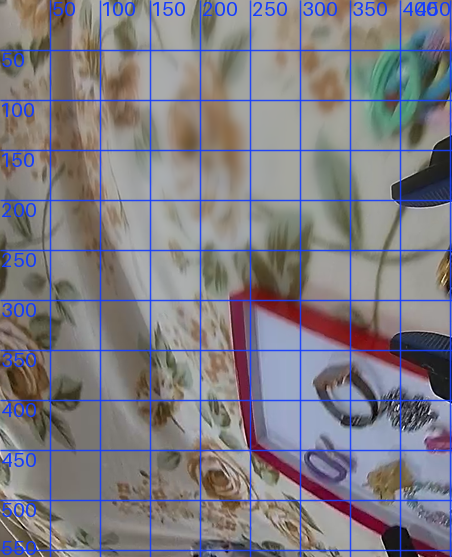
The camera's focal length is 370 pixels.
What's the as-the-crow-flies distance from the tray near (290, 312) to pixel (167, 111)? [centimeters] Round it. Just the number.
23
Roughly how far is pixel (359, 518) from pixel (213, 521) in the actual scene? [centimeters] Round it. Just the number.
43
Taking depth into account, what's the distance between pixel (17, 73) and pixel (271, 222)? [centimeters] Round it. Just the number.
45
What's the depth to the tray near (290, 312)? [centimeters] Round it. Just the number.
29
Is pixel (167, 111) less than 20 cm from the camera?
no
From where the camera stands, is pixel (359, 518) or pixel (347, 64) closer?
pixel (347, 64)
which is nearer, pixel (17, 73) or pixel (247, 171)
pixel (247, 171)
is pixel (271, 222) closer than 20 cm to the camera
no
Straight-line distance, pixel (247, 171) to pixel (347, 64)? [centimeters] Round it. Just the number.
12
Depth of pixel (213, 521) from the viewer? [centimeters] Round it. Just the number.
62
